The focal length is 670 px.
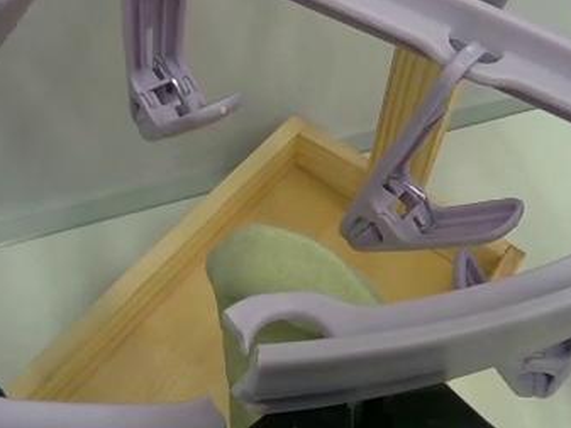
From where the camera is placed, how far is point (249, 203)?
58.1 centimetres

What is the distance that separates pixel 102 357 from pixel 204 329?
0.248ft

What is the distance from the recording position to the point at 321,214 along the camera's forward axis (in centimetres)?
59.3

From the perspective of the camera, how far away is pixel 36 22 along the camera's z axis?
468mm

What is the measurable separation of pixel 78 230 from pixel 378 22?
0.494 m

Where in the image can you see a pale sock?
(283, 279)

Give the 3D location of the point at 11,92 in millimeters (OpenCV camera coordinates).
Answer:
(-191, -85, 501)

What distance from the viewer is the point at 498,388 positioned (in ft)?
1.667

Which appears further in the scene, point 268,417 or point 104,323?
point 104,323

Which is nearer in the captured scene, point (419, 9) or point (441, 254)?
point (419, 9)

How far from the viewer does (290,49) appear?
0.555 m

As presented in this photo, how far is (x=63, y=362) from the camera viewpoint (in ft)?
1.519

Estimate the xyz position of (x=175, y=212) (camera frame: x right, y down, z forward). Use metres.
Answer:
(-0.093, -0.001, 0.594)

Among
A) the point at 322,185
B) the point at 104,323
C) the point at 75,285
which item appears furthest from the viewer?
the point at 322,185

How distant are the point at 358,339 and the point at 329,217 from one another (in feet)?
1.643

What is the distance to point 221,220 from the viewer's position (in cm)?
55.1

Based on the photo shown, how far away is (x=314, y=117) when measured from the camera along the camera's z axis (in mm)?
628

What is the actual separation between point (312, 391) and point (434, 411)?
1.7 centimetres
